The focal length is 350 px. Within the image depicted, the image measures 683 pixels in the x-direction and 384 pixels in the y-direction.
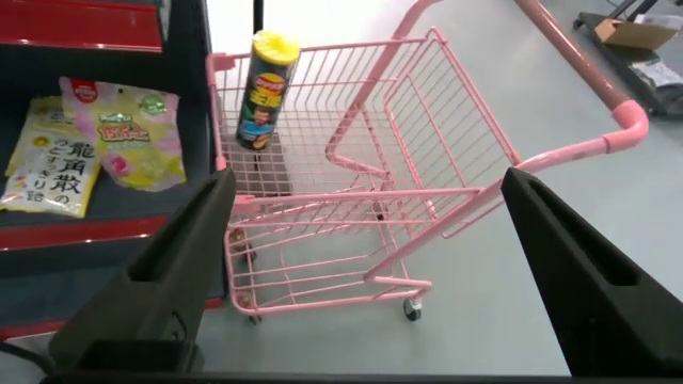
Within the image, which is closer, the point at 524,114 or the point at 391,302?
the point at 391,302

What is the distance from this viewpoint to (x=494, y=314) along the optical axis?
1241 mm

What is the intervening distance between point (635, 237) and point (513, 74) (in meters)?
1.107

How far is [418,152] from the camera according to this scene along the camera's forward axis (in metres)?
1.582

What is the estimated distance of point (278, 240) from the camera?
1.178 metres

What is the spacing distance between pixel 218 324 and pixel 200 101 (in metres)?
0.639

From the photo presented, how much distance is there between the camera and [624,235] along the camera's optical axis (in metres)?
1.632

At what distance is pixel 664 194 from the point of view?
1838 millimetres

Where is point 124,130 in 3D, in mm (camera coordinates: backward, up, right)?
(-565, 102, -347)

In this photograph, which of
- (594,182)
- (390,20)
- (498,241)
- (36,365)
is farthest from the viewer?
(390,20)

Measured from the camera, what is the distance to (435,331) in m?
1.165

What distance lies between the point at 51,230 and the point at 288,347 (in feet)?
2.227

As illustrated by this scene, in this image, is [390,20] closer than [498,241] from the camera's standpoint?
No

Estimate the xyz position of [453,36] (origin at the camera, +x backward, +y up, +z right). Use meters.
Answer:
(-2.203, 0.987, 0.705)

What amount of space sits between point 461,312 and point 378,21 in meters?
1.774

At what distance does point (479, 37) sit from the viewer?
2270 mm

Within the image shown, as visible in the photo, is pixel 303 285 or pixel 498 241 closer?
pixel 303 285

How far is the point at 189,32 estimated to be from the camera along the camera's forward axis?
25.89 inches

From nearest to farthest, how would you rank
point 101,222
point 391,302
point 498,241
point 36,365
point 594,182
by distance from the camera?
1. point 101,222
2. point 36,365
3. point 391,302
4. point 498,241
5. point 594,182

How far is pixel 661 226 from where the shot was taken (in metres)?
1.714

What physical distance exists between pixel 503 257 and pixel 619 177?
0.990 meters

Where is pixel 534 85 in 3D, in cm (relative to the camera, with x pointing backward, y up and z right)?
(-213.2, 65.8, 117.3)

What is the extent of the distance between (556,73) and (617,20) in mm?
550
